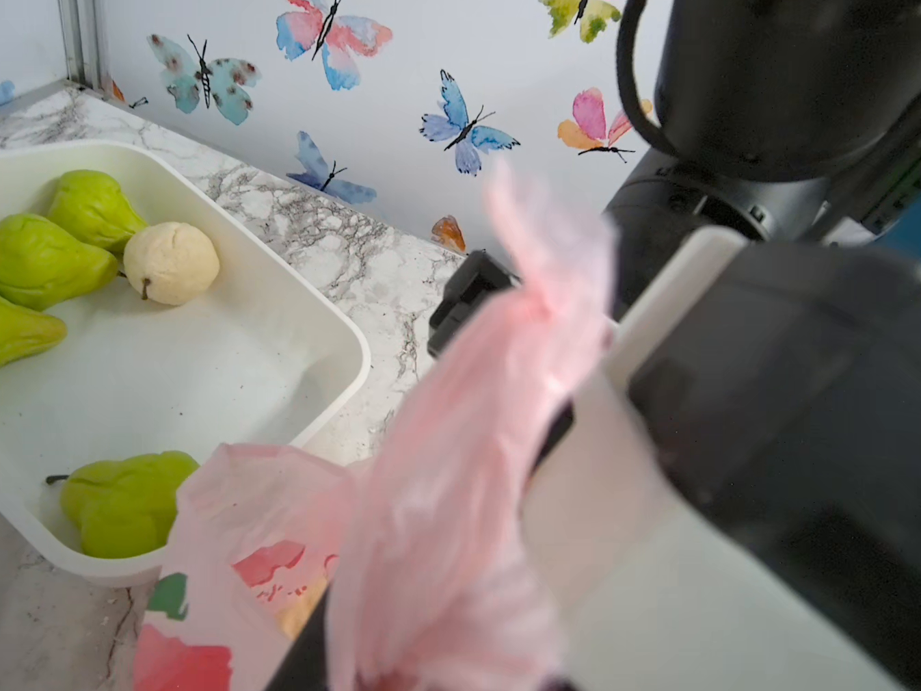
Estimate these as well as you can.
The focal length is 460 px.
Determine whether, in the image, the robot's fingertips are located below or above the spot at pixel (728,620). above
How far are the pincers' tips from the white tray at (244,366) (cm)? 37.9
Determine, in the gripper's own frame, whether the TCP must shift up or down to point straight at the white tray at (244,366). down
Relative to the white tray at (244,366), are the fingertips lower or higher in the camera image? lower
